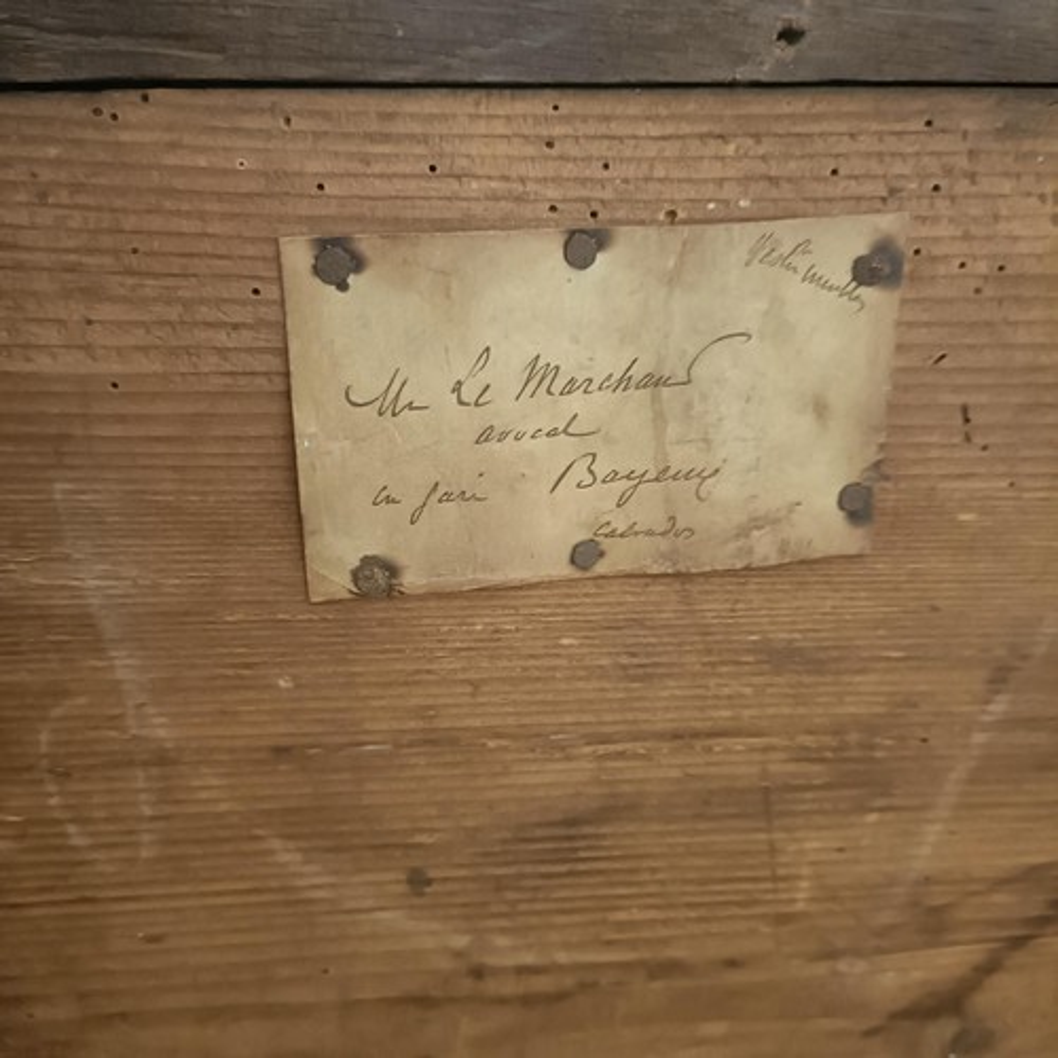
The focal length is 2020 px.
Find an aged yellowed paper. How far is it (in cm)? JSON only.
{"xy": [587, 398], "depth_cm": 42.6}
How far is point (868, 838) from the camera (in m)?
0.480
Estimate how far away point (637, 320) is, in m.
0.421
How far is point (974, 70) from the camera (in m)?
0.412
